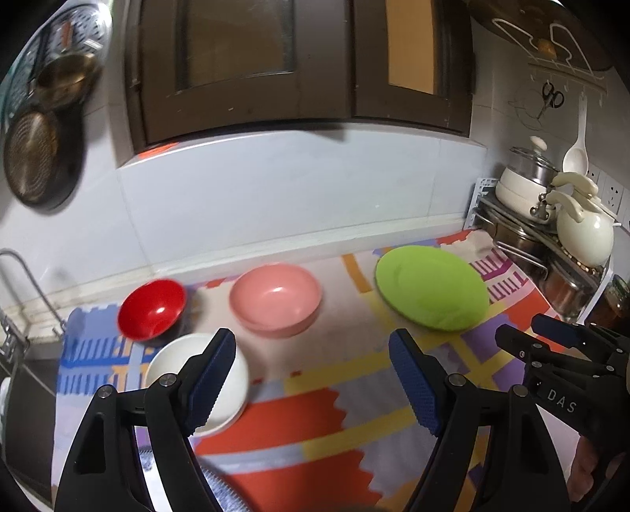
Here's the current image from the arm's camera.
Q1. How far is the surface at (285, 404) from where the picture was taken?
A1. Approximately 25.0 cm

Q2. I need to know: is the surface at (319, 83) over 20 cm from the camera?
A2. Yes

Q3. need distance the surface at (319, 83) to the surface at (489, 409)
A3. Approximately 36.4 cm

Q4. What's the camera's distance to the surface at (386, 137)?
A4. Approximately 36.4 cm

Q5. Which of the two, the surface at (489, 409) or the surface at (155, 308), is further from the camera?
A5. The surface at (155, 308)

